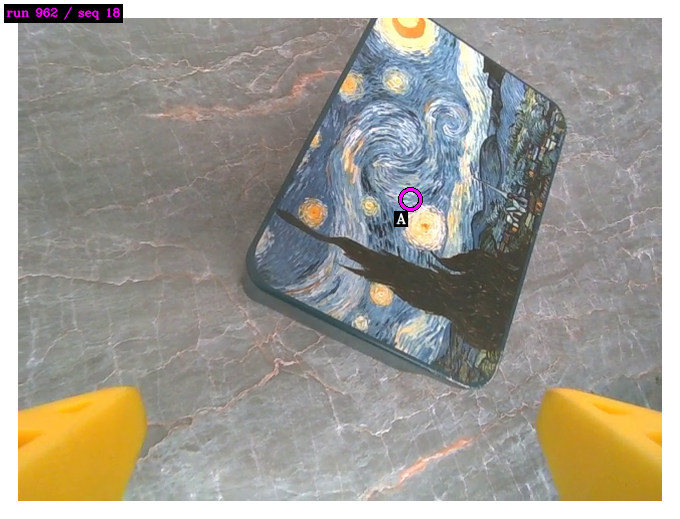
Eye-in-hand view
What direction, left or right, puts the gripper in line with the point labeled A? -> right
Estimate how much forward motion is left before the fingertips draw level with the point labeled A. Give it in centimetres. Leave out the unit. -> 11.4
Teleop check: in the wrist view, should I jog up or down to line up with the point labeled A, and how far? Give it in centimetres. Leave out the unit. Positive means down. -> -1.6
